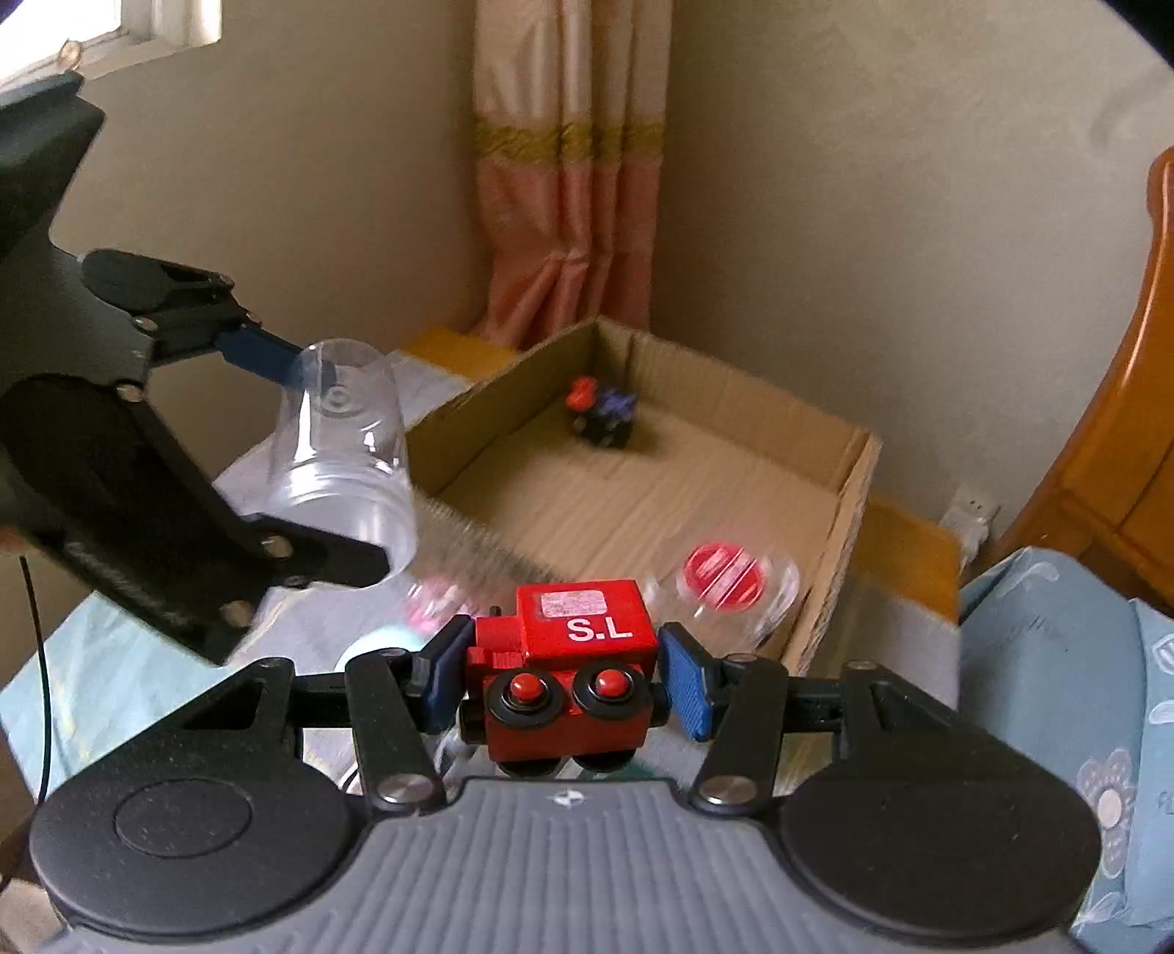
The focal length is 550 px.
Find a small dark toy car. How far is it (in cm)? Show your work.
Location: (604, 414)
Edges: (565, 399), (632, 427)
Span in pixels = √((632 - 565)² + (427 - 399)²) = 73 px
True span ≈ 5.3 cm
Depth = focal length × true span / span in pixels = 550 × 5.3 / 73 = 39.9 cm
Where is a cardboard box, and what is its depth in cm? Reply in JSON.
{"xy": [852, 514], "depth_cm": 29.7}
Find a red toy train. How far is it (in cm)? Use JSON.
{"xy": [569, 679], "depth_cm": 12.4}
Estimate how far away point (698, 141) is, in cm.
74.2
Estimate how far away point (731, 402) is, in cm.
41.7
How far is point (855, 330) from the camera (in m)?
0.77
